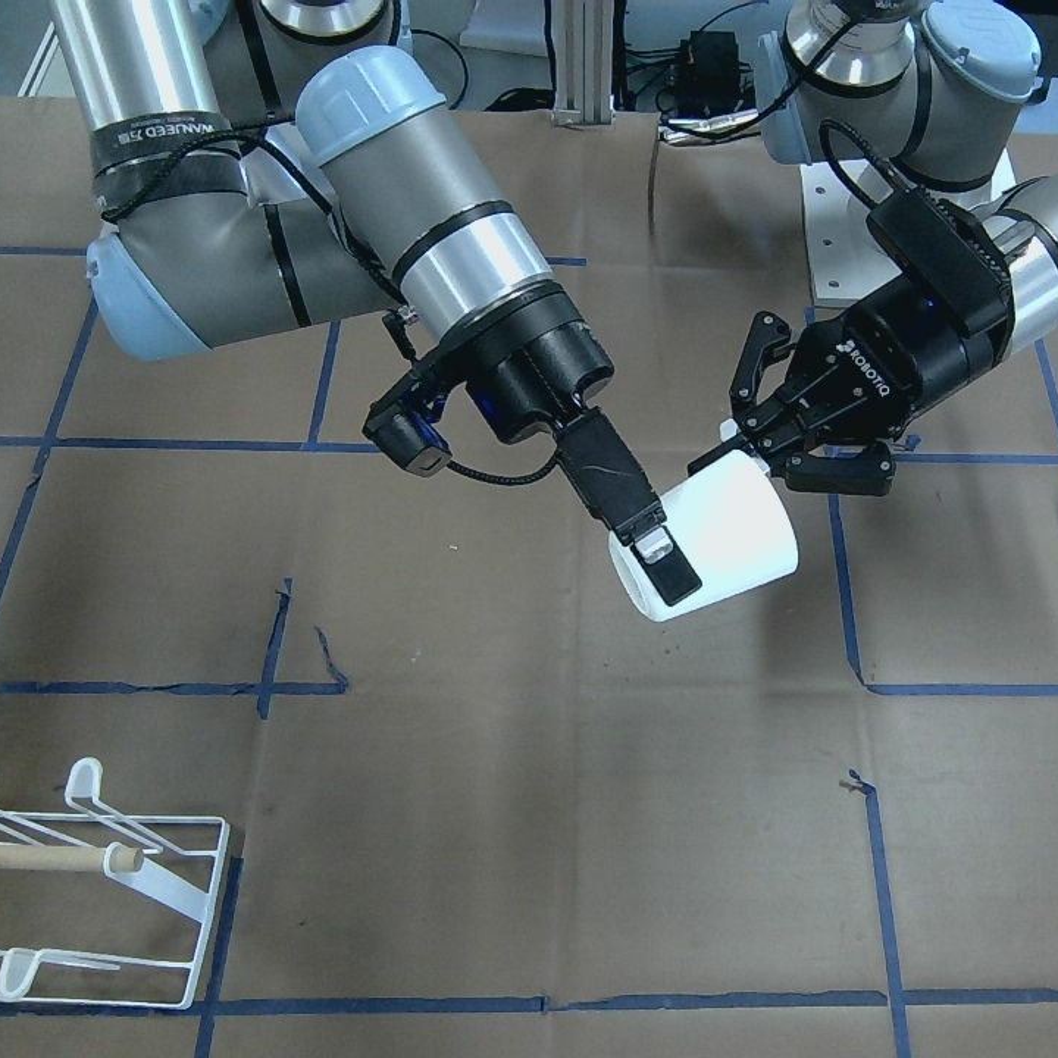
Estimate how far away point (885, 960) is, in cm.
76.2
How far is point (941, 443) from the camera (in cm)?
99.4
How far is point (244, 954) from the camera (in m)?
0.738
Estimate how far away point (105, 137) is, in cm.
57.8
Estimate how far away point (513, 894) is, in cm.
77.0
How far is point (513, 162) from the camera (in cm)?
116.4
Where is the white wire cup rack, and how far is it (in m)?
(137, 936), 0.741 m
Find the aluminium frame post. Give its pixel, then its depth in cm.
(584, 28), 109.1 cm
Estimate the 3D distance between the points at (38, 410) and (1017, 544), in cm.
92.5
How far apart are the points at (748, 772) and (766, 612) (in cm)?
14.4
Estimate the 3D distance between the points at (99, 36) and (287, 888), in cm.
57.7
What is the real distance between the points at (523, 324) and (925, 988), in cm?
56.0
